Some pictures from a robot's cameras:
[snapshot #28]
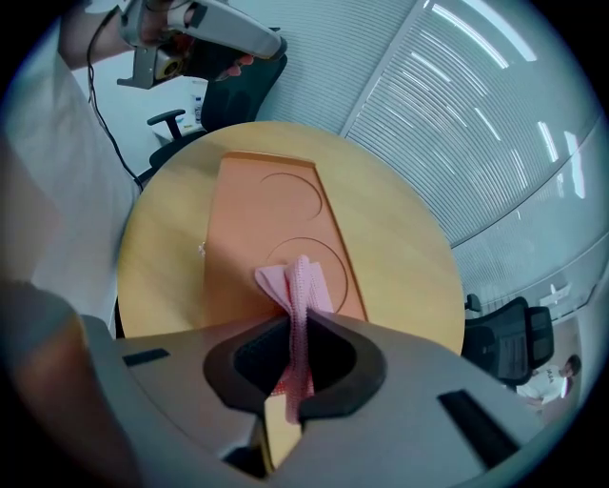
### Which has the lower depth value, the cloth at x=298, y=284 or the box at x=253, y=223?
the cloth

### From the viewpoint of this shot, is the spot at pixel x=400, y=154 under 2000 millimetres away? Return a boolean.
true

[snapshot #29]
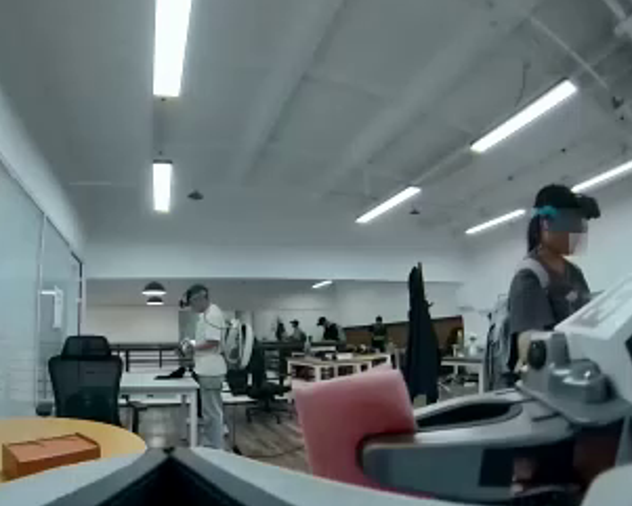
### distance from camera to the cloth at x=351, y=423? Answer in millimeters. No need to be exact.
170 millimetres

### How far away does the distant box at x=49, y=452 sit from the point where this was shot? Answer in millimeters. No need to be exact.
516 millimetres

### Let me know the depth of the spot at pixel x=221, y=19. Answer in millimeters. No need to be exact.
2625 millimetres

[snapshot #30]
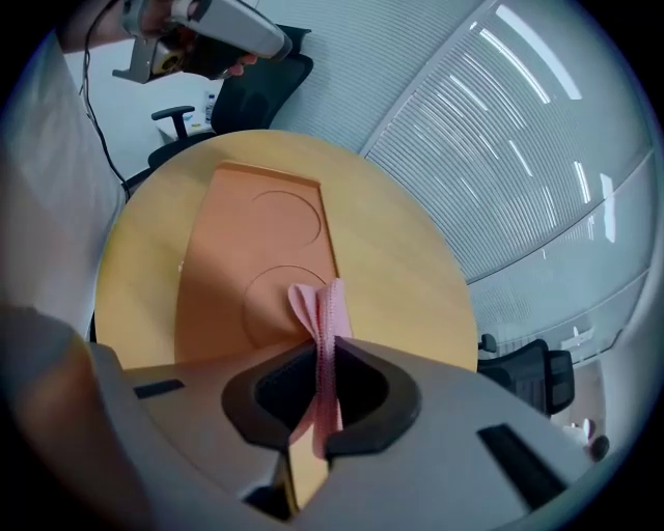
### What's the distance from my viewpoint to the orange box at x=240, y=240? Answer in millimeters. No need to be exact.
136 millimetres

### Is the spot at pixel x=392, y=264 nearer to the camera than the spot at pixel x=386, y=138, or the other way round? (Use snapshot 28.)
the spot at pixel x=392, y=264

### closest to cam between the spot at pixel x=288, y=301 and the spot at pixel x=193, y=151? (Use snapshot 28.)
the spot at pixel x=288, y=301

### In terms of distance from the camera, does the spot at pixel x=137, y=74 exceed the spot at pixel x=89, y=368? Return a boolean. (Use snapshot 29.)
true

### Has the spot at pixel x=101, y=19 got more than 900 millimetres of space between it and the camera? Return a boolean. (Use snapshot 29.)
true

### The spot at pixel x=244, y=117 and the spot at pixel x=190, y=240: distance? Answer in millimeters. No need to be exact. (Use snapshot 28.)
890 millimetres

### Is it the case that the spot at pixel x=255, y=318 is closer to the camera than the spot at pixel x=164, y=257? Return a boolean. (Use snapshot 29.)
false

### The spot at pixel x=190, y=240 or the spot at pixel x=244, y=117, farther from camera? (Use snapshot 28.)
the spot at pixel x=244, y=117

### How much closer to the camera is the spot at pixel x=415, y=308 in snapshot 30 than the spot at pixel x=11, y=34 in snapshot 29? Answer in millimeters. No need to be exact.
1181 millimetres

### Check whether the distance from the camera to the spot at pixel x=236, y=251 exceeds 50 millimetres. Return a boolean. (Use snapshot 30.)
true

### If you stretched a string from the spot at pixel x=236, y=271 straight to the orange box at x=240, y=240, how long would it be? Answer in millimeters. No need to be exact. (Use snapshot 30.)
32 millimetres

